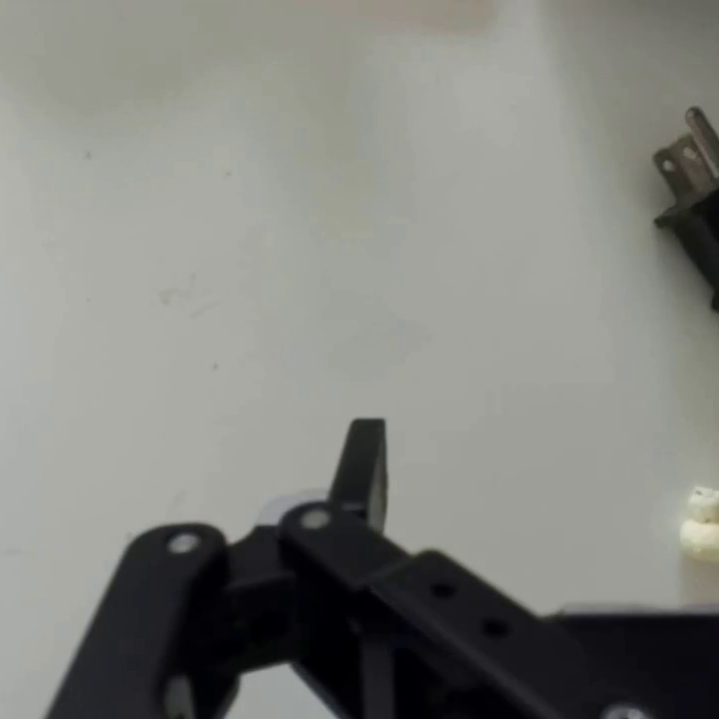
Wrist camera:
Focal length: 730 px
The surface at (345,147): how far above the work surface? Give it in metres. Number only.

0.000

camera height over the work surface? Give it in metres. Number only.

0.222

